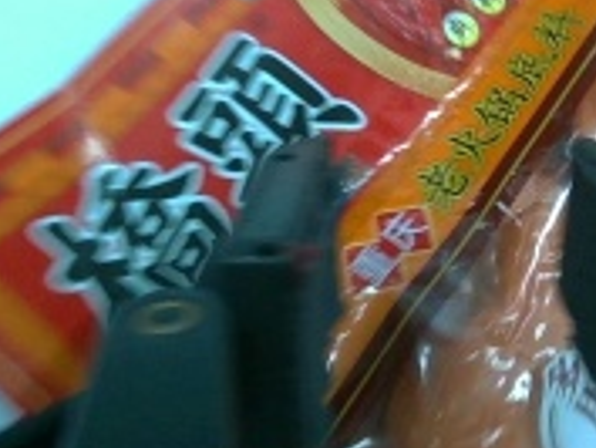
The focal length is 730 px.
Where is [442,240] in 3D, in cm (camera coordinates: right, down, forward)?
(3.0, 0.3, 14.6)

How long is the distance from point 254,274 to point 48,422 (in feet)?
0.079

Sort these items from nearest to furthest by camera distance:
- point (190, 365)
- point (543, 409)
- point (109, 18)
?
point (190, 365)
point (543, 409)
point (109, 18)

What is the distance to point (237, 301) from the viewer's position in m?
0.081

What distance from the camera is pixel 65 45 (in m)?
0.176

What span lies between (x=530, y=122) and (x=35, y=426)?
0.120 m

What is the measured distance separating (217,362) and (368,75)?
10.6 cm

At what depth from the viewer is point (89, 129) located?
0.510ft

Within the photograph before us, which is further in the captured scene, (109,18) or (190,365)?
(109,18)

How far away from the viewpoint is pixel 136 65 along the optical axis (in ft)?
0.529

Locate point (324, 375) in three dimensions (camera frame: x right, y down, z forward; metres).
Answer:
(0.004, 0.018, 0.090)

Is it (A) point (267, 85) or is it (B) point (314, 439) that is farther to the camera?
(A) point (267, 85)

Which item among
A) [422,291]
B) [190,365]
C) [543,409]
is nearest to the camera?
[190,365]

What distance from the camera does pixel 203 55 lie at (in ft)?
0.529

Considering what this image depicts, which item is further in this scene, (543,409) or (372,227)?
(372,227)

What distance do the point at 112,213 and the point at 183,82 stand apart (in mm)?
32

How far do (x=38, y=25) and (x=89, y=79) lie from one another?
2.9 cm

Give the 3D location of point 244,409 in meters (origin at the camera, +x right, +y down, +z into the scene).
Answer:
(-0.006, 0.020, 0.084)

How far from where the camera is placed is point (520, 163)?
153mm

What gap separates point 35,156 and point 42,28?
1.66 inches

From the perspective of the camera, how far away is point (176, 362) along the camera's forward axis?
6.8 centimetres

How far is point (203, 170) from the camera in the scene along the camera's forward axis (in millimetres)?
152

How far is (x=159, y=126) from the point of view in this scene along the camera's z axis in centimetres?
15.6
